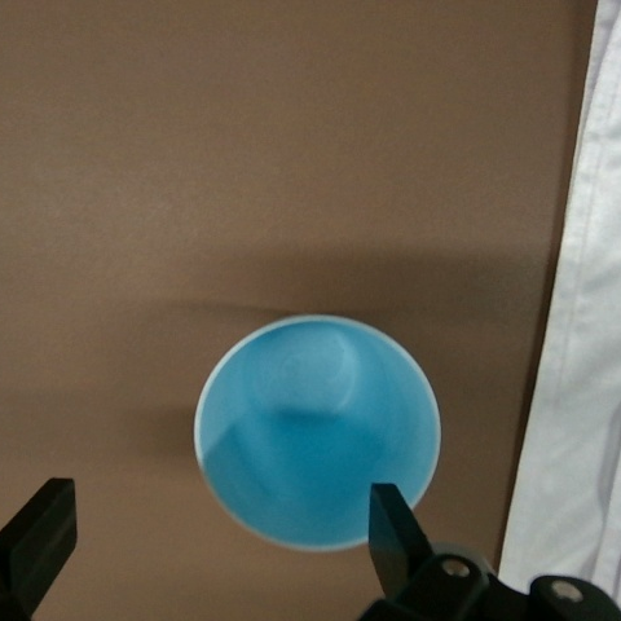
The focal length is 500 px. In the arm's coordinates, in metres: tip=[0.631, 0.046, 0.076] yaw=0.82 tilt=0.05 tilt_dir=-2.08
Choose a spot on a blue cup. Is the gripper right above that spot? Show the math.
Blue cup: pixel (318, 410)
Where the gripper would land: (228, 483)
Error right in the image ≈ 0.037 m
Error up in the image ≈ 0.010 m
Image right, in the arm's axes = (cos(yaw), sin(yaw)) = (cos(0.82), sin(0.82)) = (0.682, 0.731)
Image up, in the arm's axes = (-sin(yaw), cos(yaw)) = (-0.731, 0.682)
Move = error right × image right + error up × image up = 0.037 × (0.682, 0.731) + 0.010 × (-0.731, 0.682) = (0.018, 0.034) m
Goal = tip + move = (0.631, 0.046) + (0.018, 0.034) = (0.649, 0.080) m
Distance to move = √(0.018² + 0.034²) = 0.038 m
Lined up (within 0.02 m)? 0.038 ≥ 0.02, so no
